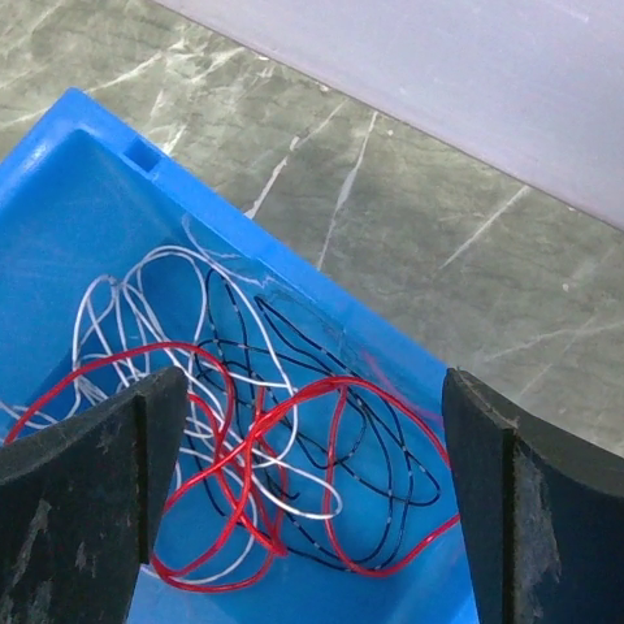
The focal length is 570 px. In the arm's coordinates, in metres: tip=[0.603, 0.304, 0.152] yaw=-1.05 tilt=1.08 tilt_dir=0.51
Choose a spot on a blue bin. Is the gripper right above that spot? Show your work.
Blue bin: pixel (85, 200)
Where the gripper would land: (321, 403)
Gap right in the picture ≈ -0.088 m
Gap up in the picture ≈ 0.071 m
Picture right, in the arm's axes = (cos(yaw), sin(yaw)) = (cos(-1.05), sin(-1.05)) = (0.498, -0.867)
Picture up, in the arm's axes = (-sin(yaw), cos(yaw)) = (0.867, 0.498)
Move = gap right * picture right + gap up * picture up = -0.088 * (0.498, -0.867) + 0.071 * (0.867, 0.498) = (0.018, 0.112) m
New position = tip + move = (0.603, 0.304) + (0.018, 0.112) = (0.621, 0.416) m
Length of the move = sqrt(0.018^2 + 0.112^2) = 0.113 m
Lined up (within 0.02 m)? 0.113 >= 0.02, so no
